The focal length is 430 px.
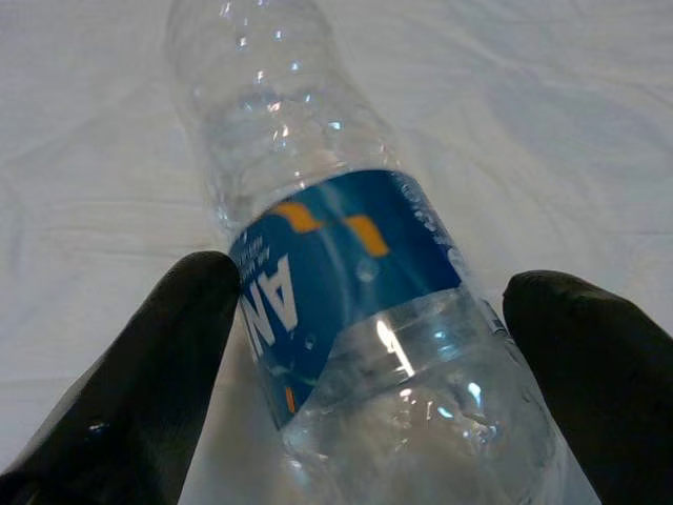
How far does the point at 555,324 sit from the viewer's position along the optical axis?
0.267ft

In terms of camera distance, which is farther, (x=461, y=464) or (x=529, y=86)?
(x=529, y=86)

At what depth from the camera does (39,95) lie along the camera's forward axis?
0.681 ft

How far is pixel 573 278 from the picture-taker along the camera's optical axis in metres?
0.089

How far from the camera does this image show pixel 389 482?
79mm

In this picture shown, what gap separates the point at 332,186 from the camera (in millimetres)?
97

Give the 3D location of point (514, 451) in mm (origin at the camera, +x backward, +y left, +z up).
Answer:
(-81, -34, -38)

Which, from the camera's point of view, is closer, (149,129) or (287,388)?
(287,388)

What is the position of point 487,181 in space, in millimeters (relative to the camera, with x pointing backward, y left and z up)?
(-167, -59, 26)

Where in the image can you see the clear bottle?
(347,316)

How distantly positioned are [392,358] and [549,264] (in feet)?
0.296

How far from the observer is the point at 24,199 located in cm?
16.6

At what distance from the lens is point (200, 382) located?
0.257 ft

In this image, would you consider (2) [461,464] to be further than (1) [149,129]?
No

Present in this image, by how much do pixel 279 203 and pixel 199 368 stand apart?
4.0cm

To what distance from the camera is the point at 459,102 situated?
19.7 centimetres

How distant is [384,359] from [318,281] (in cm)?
2.0

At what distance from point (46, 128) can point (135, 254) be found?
9.3 centimetres
